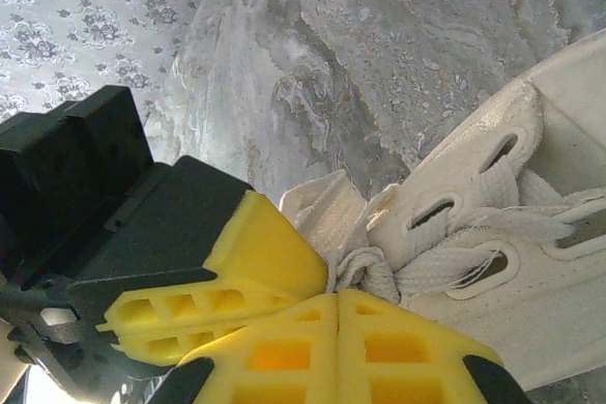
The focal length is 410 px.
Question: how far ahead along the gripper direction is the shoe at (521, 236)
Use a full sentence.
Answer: To be level with the shoe at (521, 236), the gripper must still advance 24mm.

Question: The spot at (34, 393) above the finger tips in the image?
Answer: No.

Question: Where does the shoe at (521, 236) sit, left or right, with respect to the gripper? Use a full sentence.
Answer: The shoe at (521, 236) lies to the gripper's right.

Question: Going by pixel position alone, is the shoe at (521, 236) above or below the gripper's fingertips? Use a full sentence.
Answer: In the image, the shoe at (521, 236) is above the gripper's fingertips.

